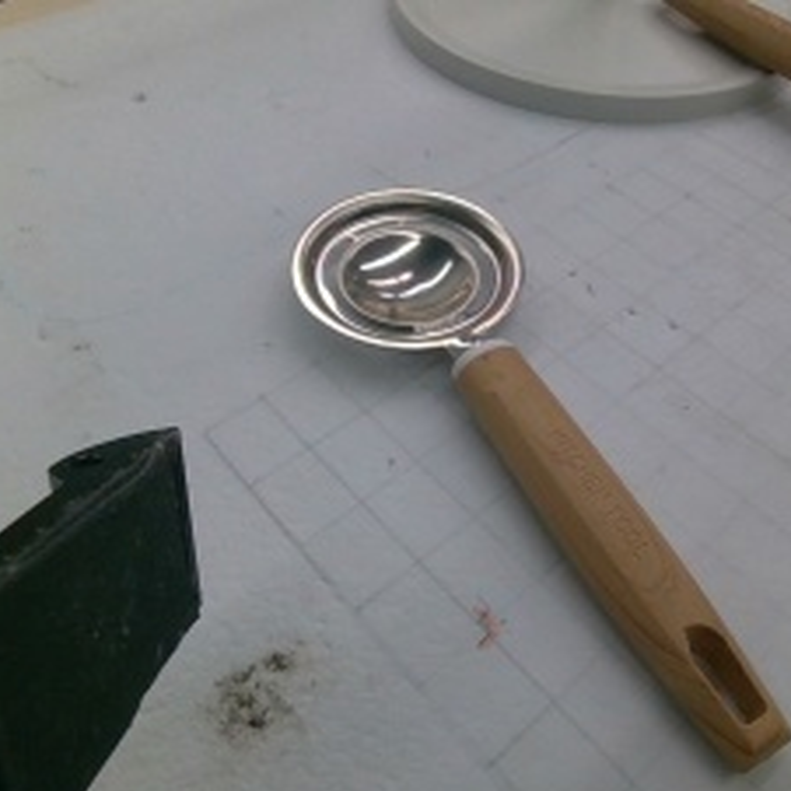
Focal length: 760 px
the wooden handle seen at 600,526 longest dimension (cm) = 12
